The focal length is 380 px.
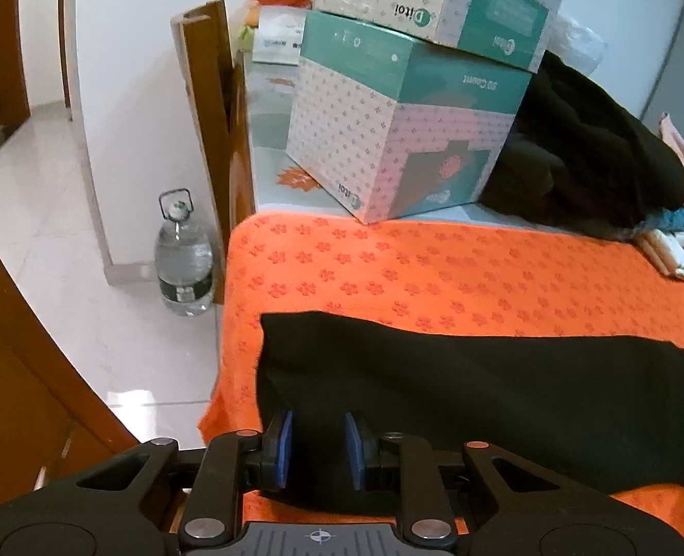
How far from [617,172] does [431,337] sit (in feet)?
0.946

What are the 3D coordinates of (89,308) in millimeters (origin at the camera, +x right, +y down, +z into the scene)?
(-816, 80, 1067)

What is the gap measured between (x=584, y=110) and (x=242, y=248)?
1.238 ft

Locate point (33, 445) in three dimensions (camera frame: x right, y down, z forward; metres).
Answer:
(-0.208, 0.106, 0.180)

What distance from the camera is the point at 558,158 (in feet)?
1.070

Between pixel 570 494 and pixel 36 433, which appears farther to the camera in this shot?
pixel 36 433

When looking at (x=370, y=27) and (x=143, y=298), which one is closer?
(x=370, y=27)

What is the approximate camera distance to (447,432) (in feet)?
0.579

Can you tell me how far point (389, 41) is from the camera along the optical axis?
21.7cm

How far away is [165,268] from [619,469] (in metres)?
1.084

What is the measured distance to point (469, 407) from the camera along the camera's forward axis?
0.609 feet

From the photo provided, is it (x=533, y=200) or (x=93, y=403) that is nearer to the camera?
(x=93, y=403)

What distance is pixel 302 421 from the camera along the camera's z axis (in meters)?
0.159

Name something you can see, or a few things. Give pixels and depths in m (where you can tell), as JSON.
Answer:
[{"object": "orange flower-patterned mat", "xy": [428, 274], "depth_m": 0.275}, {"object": "long black garment", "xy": [480, 393], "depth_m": 0.192}, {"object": "water bottle", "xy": [184, 259]}]

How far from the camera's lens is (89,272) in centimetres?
117.2

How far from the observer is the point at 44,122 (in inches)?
81.71

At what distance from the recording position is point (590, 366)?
0.235 metres

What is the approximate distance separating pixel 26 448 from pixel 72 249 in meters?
1.374
